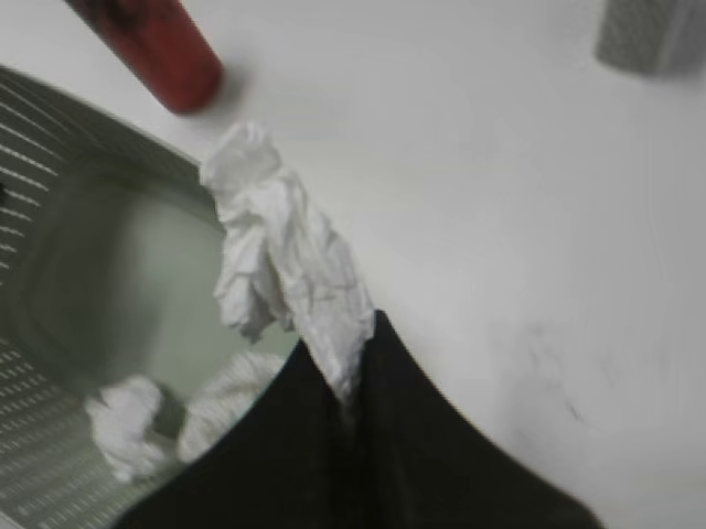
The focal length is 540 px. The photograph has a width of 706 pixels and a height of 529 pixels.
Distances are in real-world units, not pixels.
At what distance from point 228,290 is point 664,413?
8.97 inches

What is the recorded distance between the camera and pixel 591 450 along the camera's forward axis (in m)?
0.251

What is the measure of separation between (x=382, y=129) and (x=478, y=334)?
136 millimetres

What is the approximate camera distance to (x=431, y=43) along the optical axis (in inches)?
13.49

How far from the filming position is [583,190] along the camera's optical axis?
0.291 metres

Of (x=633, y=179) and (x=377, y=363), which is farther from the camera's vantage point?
(x=633, y=179)

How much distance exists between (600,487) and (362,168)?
20.4 centimetres

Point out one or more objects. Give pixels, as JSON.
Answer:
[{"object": "wad", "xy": [282, 270]}]

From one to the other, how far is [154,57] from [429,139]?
0.167m

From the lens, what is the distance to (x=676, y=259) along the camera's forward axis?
10.61 inches

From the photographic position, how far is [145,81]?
33.2 centimetres

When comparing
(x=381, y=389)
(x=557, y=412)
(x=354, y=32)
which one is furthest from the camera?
(x=354, y=32)

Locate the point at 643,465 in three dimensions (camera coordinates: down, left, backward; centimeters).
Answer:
(9.9, -12.9, -24.4)

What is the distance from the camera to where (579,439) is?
25.4cm

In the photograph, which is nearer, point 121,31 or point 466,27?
point 121,31

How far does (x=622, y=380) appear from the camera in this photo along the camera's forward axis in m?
0.257

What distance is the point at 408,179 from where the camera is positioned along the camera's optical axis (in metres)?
0.316

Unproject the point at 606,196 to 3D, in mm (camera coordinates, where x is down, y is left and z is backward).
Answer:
(-25, -132, -287)
